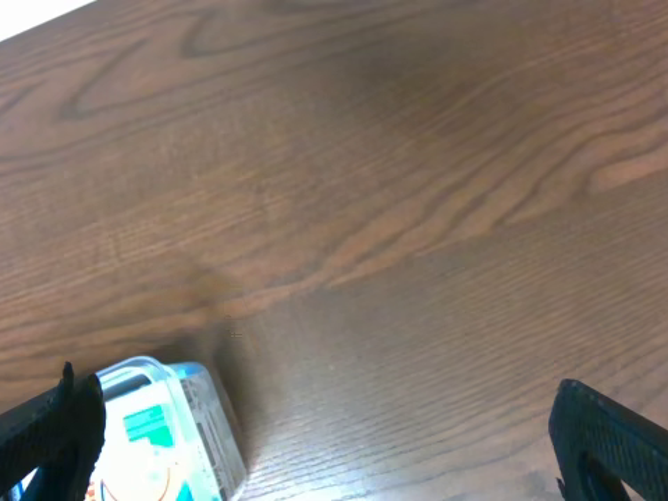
Guess how far the spot at pixel [135, 192] is from the lens. ~40.5 cm.
Quick one: depth of the spot at pixel [41, 91]? ~43.2 cm.
Roughly how far is the spot at pixel [135, 192] from the spot at pixel [258, 137] in the actual scene? ~12.2 cm.
What's the camera's distance to the spot at pixel [519, 77]? ~37.6 cm.
What's the z-distance of the spot at pixel [95, 457] from the camera? ~9.2 cm.
